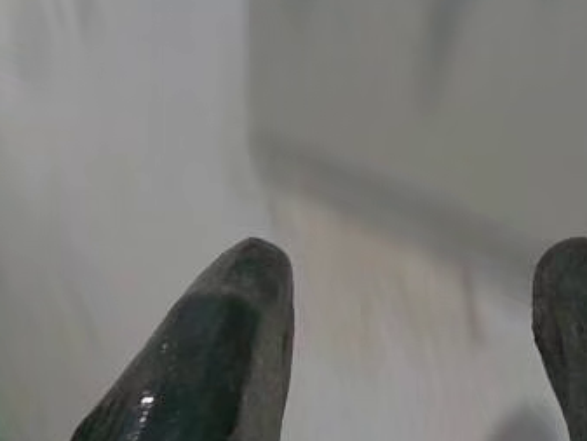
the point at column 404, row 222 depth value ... 14.4 centimetres
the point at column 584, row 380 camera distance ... 8.1 centimetres
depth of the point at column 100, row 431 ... 6.5 centimetres
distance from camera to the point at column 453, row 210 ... 12.9 centimetres
